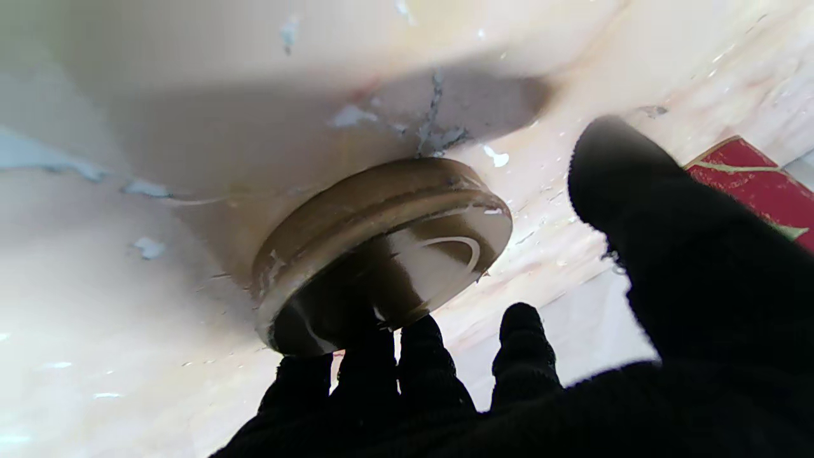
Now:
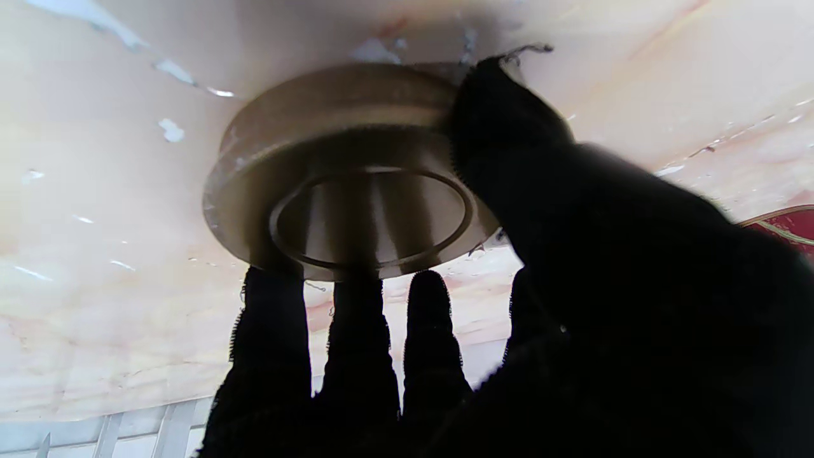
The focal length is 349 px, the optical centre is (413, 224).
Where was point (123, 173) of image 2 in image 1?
[99, 305]
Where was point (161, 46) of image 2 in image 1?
[128, 169]
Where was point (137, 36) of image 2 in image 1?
[98, 166]
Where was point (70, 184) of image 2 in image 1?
[39, 335]
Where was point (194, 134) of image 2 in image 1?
[176, 243]
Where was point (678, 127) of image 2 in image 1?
[624, 106]
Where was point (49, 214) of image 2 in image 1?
[17, 372]
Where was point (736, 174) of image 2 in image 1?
[673, 130]
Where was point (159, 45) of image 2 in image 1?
[125, 169]
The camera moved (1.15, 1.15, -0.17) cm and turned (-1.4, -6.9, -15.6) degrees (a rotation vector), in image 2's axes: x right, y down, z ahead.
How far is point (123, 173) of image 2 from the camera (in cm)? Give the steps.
In image 1: (99, 305)
Lens distortion: small
Corrected for the turn = (99, 305) rotated by (1.4, 6.9, 15.6) degrees = (160, 215)
Disparity in y = 215 - 173 = 42 px
Pixels from centre = 215 - 224 = -9 px
Depth = (focal length * move down - pixels from centre * move ahead) / disparity = (349 * 1.15 - (-9) * (-0.17)) / 42 = (401.35 - 1.53) / 42 = 399.82 / 42 = 9.5 cm
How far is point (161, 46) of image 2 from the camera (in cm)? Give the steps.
In image 1: (128, 169)
Lens distortion: small
Corrected for the turn = (128, 169) rotated by (1.4, 6.9, 15.6) degrees = (214, 101)
Disparity in y = 101 - 46 = 55 px
Pixels from centre = 101 - 224 = -123 px
Depth = (focal length * move down - pixels from centre * move ahead) / disparity = (349 * 1.15 - (-123) * (-0.17)) / 55 = (401.35 - 20.91) / 55 = 380.44 / 55 = 6.9 cm
